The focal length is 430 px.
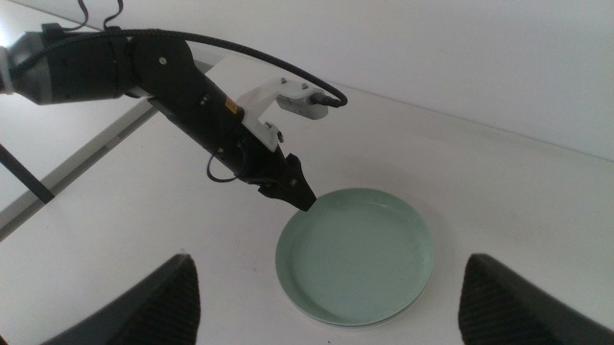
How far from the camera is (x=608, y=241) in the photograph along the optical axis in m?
0.48

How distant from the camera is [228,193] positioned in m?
0.63

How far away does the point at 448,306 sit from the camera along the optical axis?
0.46 metres

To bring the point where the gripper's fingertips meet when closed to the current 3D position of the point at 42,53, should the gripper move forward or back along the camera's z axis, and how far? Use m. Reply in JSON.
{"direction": "forward", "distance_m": 0.185}

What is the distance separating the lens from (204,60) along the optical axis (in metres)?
0.97

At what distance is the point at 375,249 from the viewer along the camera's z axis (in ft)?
1.71

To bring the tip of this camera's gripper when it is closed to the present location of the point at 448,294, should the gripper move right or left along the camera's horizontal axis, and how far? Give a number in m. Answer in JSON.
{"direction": "right", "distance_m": 0.153}

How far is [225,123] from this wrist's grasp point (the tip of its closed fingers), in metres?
0.31

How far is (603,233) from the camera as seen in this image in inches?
19.30

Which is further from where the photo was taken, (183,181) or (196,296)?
(183,181)

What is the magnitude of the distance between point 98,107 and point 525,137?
0.74m

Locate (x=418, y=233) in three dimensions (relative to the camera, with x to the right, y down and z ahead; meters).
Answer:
(0.143, 0.071, 0.524)

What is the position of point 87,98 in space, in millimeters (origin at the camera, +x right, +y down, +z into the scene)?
(-166, -60, 341)

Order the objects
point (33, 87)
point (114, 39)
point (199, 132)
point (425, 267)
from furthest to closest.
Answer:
point (425, 267)
point (199, 132)
point (114, 39)
point (33, 87)

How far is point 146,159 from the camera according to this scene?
71.5 centimetres

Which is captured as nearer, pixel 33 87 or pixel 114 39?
pixel 33 87

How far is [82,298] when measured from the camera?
0.55m

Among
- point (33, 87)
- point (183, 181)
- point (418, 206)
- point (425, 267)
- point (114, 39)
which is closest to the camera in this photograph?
point (33, 87)

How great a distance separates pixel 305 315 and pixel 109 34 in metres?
0.34

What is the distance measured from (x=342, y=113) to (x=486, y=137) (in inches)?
8.71

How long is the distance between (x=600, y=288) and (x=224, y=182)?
48.1 centimetres

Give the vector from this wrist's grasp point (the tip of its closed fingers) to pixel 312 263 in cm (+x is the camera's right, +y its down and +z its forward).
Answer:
(0.7, 7.5, 40.3)

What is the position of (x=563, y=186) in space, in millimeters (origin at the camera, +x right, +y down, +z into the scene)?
(328, 15, 543)

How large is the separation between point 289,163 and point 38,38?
0.794 ft

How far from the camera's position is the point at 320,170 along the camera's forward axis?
63.4 centimetres

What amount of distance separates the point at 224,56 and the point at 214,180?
379mm

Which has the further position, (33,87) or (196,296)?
(33,87)
